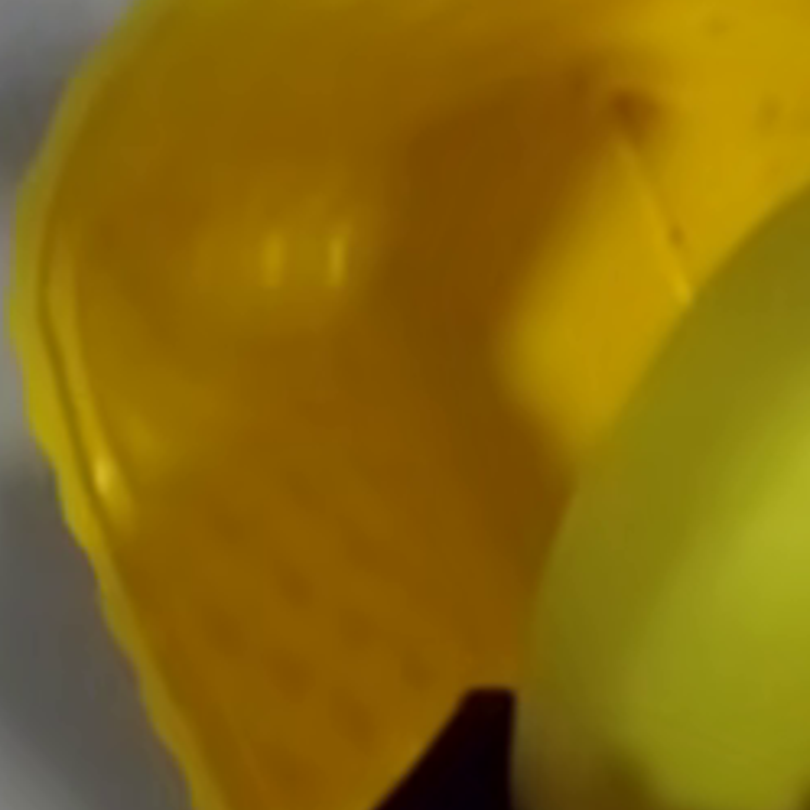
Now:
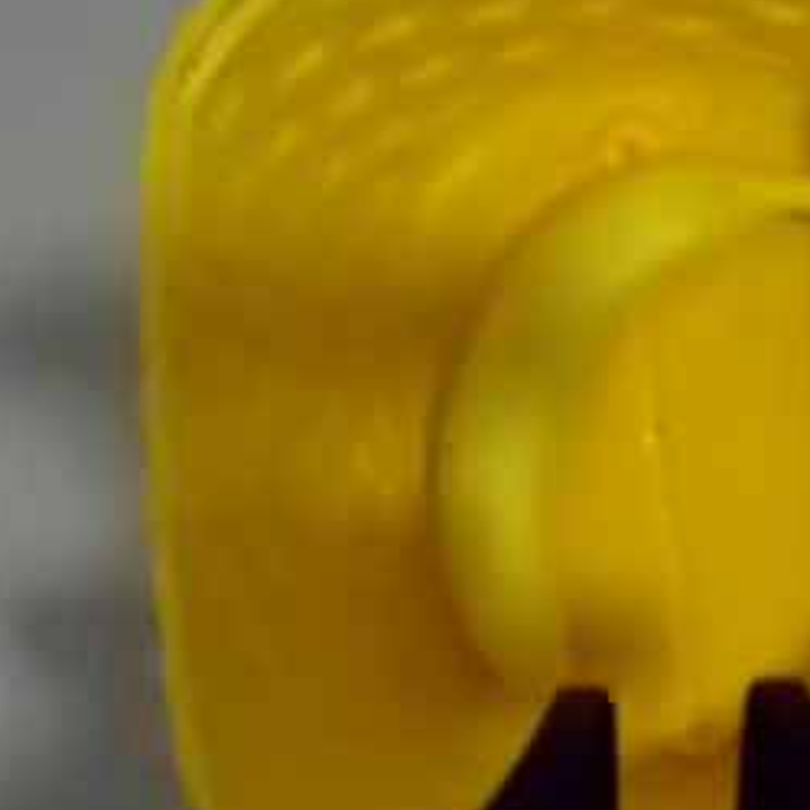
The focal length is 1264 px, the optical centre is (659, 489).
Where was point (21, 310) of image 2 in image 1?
out of view
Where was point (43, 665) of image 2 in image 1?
out of view
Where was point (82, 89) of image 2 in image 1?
out of view
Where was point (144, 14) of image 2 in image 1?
out of view
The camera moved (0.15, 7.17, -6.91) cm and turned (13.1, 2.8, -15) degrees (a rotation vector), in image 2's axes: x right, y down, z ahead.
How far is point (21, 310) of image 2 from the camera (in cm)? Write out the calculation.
In image 1: out of view, so can't triangulate
Depth ≈ 38.1 cm
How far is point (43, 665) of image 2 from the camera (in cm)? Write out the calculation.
In image 1: out of view, so can't triangulate
Depth ≈ 37.2 cm
